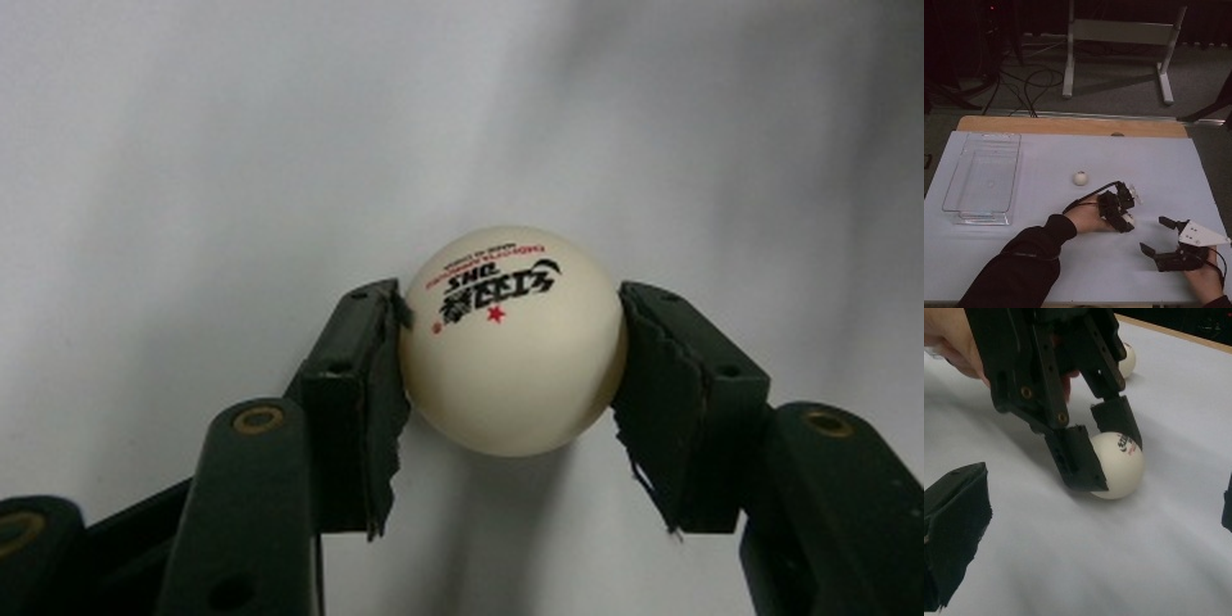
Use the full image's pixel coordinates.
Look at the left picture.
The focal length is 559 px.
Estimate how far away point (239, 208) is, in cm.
12.6
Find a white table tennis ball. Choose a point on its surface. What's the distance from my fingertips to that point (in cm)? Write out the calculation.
Where the fingertips would meet: pixel (504, 345), depth ≈ 11.4 cm
White table tennis ball: pixel (512, 339), depth ≈ 7.1 cm
Forward = object depth - fingertip depth = 7.1 - 11.4 = -4.3 cm
Right of the fingertips ≈ -0.3 cm
Down from the fingertips ≈ -0.3 cm
Total distance = sqrt(forward^2 + right^2 + down^2) = sqrt((-4.3)^2 + (-0.3)^2 + (-0.3)^2) = 4.3 cm
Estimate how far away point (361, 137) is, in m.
0.132
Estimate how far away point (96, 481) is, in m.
0.111
